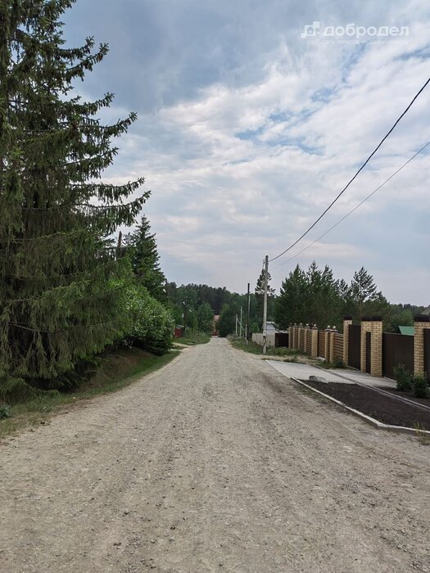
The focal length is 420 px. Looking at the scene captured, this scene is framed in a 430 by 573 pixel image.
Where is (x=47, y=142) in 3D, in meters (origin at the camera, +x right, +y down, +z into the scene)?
(-3.18, -2.73, 7.96)

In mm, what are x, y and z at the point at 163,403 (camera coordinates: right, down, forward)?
(-1067, 2414, 8664)

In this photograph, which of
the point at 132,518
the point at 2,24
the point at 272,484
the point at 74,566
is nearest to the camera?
the point at 74,566

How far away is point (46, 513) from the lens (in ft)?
11.0

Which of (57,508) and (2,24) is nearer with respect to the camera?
(57,508)

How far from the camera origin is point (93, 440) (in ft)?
18.3

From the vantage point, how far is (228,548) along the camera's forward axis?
9.59ft

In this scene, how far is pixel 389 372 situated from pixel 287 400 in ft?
26.0

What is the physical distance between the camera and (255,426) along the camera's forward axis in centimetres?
664

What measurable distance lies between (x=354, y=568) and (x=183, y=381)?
33.1 ft

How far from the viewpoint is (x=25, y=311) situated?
885 centimetres

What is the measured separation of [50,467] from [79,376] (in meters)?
7.59

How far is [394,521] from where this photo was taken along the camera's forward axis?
3428 millimetres

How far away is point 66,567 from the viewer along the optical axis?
2.63 meters

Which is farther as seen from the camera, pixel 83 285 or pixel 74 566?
pixel 83 285

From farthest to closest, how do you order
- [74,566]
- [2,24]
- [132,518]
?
[2,24] > [132,518] > [74,566]

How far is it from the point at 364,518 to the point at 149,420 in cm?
422

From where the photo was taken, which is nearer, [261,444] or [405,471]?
[405,471]

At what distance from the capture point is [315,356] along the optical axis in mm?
26734

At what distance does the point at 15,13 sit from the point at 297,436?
972 cm

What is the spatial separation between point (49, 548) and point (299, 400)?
23.7 feet

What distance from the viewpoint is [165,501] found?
3699 millimetres

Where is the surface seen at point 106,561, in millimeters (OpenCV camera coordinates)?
(-705, 1785, 2713)
